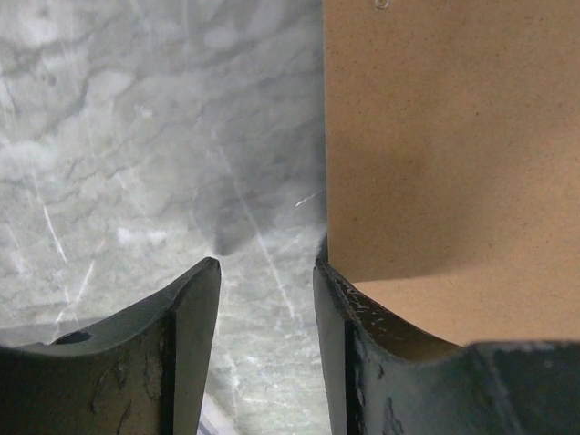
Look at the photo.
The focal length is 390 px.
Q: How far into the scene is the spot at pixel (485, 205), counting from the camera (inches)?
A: approx. 4.8 in
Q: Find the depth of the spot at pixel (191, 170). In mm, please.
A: approx. 136 mm
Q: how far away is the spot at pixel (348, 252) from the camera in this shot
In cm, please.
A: approx. 14.2 cm
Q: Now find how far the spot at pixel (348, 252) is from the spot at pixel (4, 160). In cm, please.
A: approx. 13.6 cm
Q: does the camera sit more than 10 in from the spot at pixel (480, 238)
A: no
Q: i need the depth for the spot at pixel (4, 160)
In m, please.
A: approx. 0.148 m
